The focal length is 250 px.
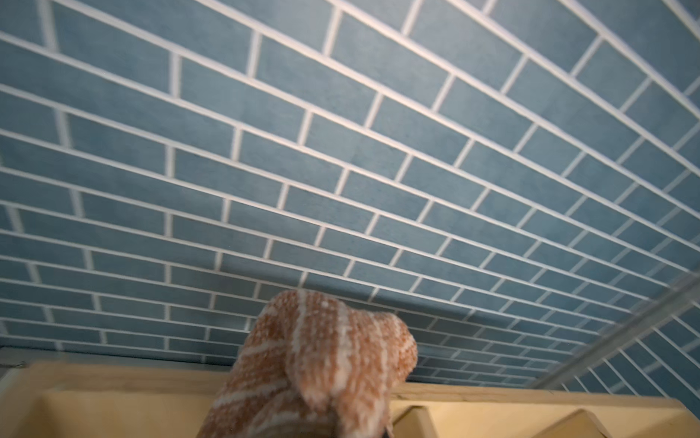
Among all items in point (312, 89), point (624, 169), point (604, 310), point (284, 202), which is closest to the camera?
point (312, 89)

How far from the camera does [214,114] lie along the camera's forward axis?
254 mm

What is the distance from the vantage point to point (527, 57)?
0.858 ft

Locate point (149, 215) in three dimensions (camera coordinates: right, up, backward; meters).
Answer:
(-0.245, 0.004, -0.299)

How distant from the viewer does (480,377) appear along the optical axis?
0.646m

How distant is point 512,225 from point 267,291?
0.389 metres

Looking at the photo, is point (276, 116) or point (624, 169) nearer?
point (276, 116)

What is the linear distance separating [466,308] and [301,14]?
1.606ft

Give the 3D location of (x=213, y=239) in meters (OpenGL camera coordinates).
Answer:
(-0.182, -0.026, -0.329)

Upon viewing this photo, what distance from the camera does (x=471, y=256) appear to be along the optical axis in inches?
15.93

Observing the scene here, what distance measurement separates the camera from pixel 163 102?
0.242 meters

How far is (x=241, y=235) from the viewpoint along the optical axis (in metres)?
0.332

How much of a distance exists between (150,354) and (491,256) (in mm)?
618

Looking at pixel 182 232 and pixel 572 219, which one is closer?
pixel 182 232

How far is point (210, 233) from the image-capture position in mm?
324

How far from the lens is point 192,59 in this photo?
9.00 inches

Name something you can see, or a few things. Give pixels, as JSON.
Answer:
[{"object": "cloth", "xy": [315, 361]}]

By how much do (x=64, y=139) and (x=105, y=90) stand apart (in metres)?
0.070
